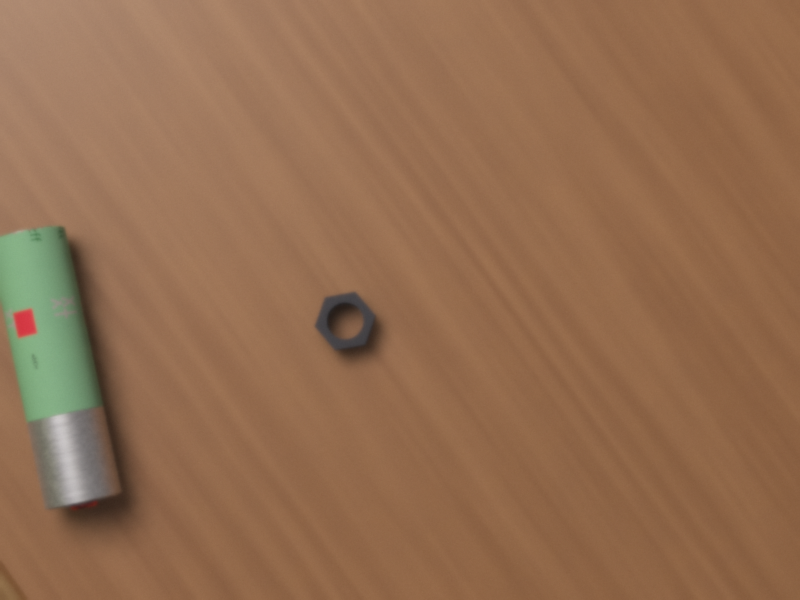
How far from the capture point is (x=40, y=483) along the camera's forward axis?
50.3cm

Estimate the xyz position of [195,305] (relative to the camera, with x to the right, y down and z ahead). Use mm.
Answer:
(-49, 1, 518)

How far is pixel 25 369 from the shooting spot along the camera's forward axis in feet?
1.643

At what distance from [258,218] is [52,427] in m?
0.071

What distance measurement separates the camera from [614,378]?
0.516m

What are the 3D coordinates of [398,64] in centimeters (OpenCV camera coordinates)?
(0.0, -5.7, 52.0)

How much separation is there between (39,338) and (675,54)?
0.547ft

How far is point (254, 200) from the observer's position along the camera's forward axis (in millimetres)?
519

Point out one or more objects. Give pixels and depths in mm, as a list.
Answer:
- nut [336,302]: 510 mm

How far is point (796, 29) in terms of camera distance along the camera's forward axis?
520 mm

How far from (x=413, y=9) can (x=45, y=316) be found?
11.5cm

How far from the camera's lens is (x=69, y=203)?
0.519 metres

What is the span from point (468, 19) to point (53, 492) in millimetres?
150

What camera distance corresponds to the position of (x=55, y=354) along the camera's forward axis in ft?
1.637

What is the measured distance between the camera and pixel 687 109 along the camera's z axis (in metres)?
0.519
